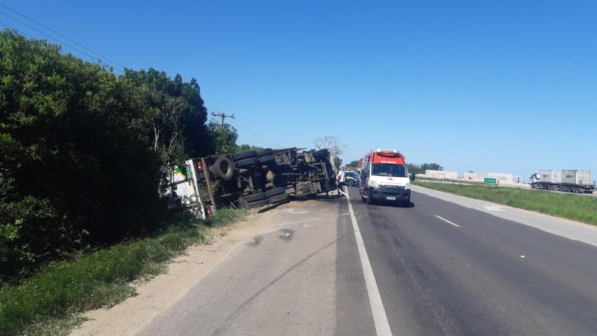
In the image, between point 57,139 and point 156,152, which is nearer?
point 57,139

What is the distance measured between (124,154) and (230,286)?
5.02 metres

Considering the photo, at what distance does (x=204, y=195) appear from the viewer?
14.7 metres

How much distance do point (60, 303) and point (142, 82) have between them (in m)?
25.1

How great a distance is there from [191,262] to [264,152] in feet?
34.8

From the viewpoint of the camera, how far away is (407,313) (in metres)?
5.46

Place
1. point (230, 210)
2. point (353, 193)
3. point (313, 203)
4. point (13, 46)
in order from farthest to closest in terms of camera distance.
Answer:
point (353, 193) > point (313, 203) > point (230, 210) > point (13, 46)

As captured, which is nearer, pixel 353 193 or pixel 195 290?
pixel 195 290

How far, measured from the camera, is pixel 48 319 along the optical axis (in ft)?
16.3

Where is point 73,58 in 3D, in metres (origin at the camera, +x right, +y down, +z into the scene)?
(-5.02, -2.44, 9.39)

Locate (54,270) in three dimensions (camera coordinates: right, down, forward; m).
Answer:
(-3.91, 1.65, 6.75)

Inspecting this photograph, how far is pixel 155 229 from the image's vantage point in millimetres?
10836

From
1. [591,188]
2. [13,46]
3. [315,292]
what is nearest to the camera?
[315,292]

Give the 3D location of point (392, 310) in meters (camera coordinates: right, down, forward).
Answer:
(1.23, 1.88, 5.52)

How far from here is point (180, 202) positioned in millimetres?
15039

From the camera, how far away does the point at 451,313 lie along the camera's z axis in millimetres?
5500

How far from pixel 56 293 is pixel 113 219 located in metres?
4.68

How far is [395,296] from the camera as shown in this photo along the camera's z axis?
6176mm

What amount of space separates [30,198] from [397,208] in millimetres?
16109

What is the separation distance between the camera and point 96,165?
8609mm

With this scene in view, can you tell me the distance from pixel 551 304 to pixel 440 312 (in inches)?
74.7

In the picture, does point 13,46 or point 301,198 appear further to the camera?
point 301,198

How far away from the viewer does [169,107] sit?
2811cm
